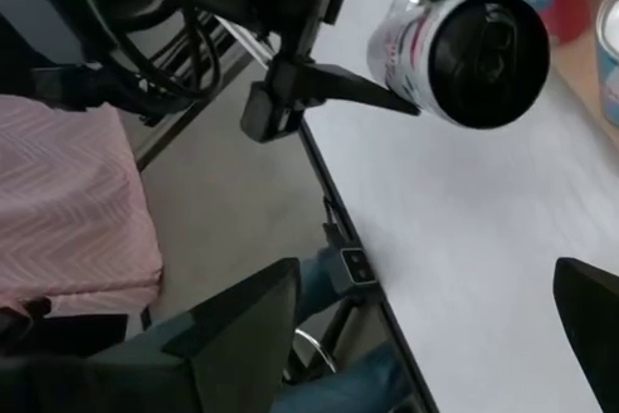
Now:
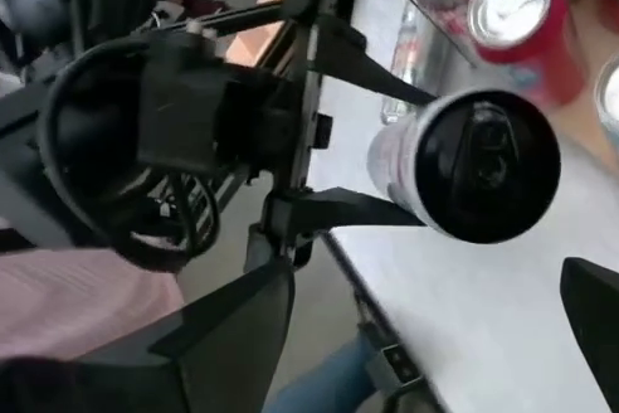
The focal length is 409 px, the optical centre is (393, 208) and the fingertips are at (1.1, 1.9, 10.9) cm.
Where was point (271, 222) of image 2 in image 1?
[273, 82]
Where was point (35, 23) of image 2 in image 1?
out of view
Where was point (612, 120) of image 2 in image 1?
[607, 42]
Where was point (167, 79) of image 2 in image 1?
out of view
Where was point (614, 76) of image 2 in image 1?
out of view
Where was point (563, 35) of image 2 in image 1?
out of view
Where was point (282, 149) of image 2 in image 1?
[300, 13]
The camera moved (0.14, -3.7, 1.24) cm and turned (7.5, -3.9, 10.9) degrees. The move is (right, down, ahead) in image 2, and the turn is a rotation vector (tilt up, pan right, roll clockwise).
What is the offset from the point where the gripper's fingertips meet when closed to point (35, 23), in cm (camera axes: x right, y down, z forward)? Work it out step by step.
Same point in image 1: out of view, so can't triangulate
Estimated depth ≈ 19.8 cm
Right of the camera ≈ -17.5 cm
Down from the camera ≈ -9.1 cm
From the fingertips = (right, down, depth) - fingertips = (-17.5, -9.1, 19.8) - (1.1, 1.9, 10.9) = (-18.6, -11.0, 8.9) cm
Between the fingers? no
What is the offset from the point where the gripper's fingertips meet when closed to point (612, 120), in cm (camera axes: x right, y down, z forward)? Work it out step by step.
Same point in image 1: (607, 42)
Lens distortion: small
With the camera's turn undone = (607, 42) rotated by (-7.5, 3.9, -10.9) degrees = (601, 58)
Parallax in y = 58 - 120 = -62 px
Pixels from centre = 58 - 208 = -150 px
Depth = (focal length × move down - pixels from centre × move ahead) / parallax = (409 × (-3.7) - (-150) × 1.24) / (-62) = (-1513.3 - (-186)) / (-62) = -1327.3 / (-62) = 21.4 cm
Right of the camera = (x - centre x) × depth / focal length = (612 - 393) × 21.4 / 409 = 11.5 cm
Down from the camera = (y - centre y) × depth / focal length = (120 - 208) × 21.4 / 409 = -4.6 cm
From the fingertips = (right, down, depth) - fingertips = (11.5, -4.6, 21.4) - (1.1, 1.9, 10.9) = (10.4, -6.5, 10.5) cm
Between the fingers? no
